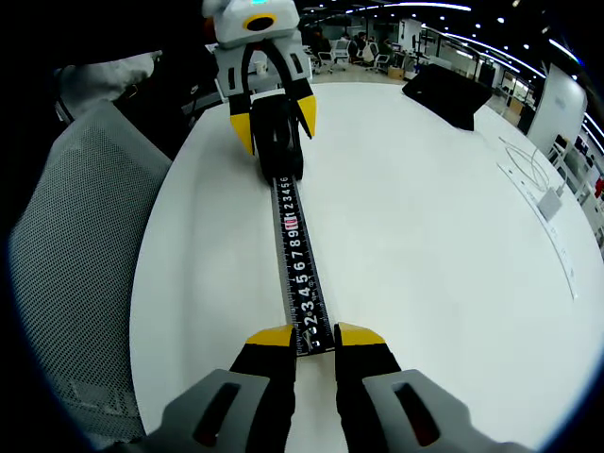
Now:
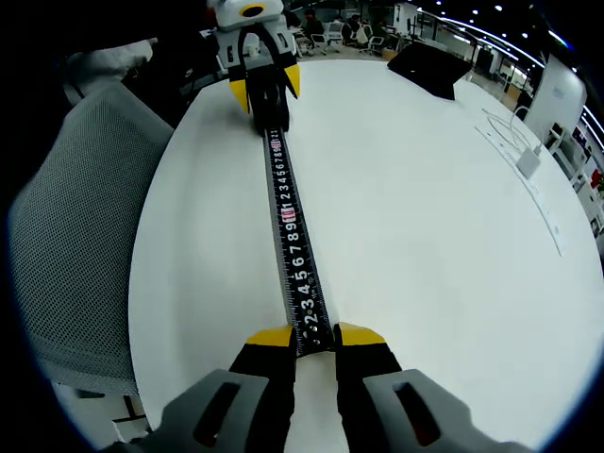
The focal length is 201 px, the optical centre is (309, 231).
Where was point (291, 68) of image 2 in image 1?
[305, 100]
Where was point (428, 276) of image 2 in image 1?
[450, 359]
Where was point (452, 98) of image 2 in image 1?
[471, 129]
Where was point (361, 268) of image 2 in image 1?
hidden
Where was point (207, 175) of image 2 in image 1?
[207, 232]
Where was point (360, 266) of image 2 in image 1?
hidden
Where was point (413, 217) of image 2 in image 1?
[441, 296]
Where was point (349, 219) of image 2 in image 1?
[374, 305]
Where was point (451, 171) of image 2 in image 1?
[479, 227]
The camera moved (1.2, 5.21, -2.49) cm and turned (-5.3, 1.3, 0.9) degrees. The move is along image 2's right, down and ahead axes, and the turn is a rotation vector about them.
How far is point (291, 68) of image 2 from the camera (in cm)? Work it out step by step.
Match in image 1: (305, 100)
Lens distortion: too large to triangulate
Depth by eye ≈ 19.1 cm
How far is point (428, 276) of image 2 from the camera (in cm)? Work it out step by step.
Match in image 1: (450, 359)
Lens distortion: too large to triangulate
Depth by eye ≈ 13.9 cm
